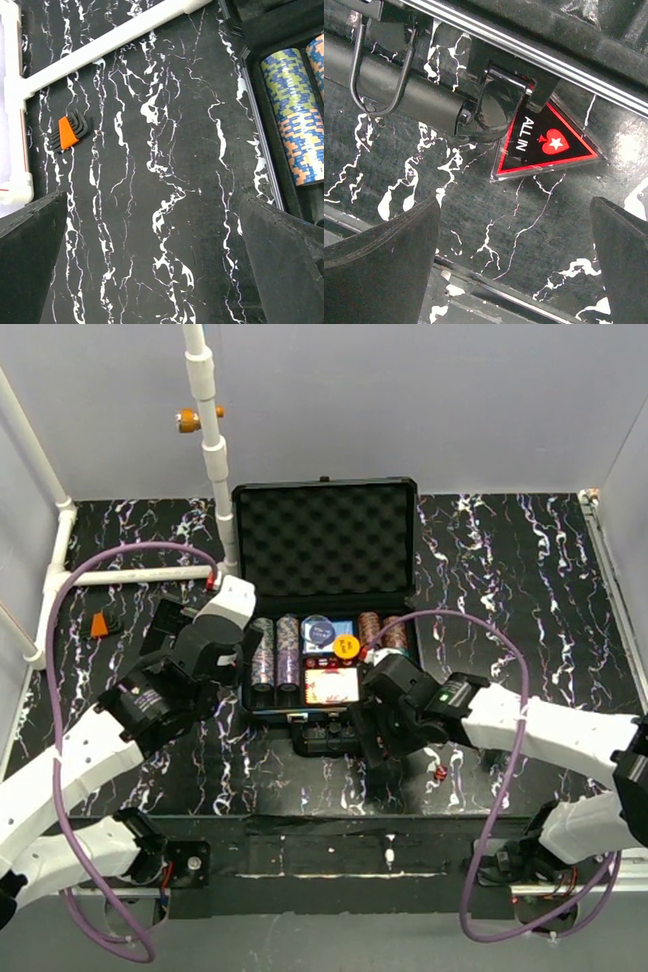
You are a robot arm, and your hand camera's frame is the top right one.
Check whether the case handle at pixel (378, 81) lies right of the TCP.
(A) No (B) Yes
A

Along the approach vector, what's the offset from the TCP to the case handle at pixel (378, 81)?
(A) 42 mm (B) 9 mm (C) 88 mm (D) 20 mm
A

